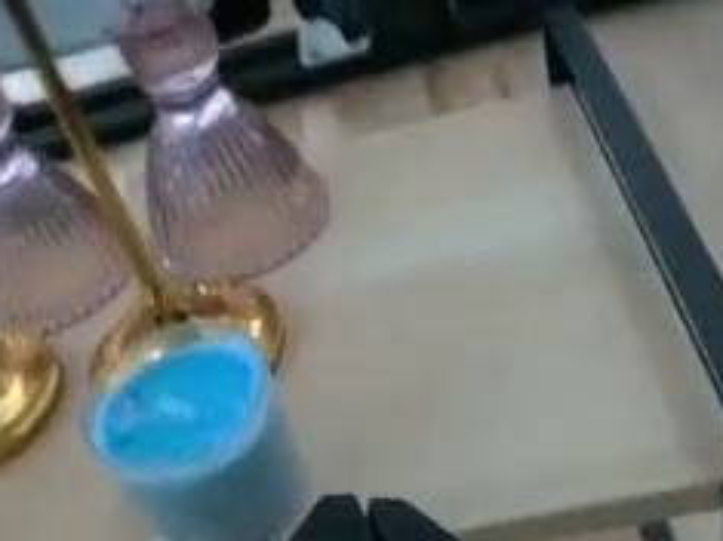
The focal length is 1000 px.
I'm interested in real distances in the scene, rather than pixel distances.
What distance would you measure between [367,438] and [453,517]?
0.039 m

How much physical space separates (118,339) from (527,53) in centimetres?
45.1

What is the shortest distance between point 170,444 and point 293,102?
0.504m

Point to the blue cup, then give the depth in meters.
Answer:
(192, 447), 0.251 meters

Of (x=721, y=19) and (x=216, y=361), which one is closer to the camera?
(x=216, y=361)

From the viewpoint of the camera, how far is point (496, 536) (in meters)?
0.255

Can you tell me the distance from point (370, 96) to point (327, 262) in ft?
1.240

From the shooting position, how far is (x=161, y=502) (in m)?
0.251

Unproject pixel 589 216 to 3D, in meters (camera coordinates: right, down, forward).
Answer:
(0.074, -0.017, 0.337)

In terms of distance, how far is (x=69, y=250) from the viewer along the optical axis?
35.4cm

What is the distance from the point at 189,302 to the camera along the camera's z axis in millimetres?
331

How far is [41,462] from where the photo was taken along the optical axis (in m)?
0.307

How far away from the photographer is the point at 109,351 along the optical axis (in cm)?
33.0

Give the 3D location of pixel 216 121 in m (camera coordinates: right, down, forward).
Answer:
(-0.051, -0.051, 0.348)

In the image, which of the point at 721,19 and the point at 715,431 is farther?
the point at 721,19

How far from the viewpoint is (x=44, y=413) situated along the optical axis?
319mm

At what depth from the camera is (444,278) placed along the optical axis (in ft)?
1.083

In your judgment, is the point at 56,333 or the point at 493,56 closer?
the point at 56,333
